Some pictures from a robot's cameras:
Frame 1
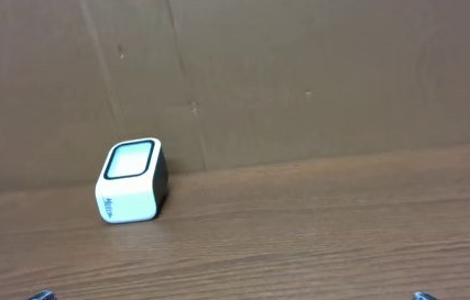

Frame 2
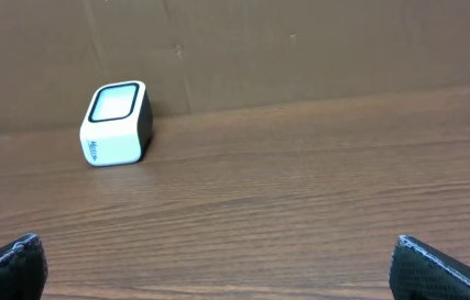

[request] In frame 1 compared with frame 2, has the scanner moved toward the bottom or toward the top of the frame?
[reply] toward the bottom
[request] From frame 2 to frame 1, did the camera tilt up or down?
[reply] up
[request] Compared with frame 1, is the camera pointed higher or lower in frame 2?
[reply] lower
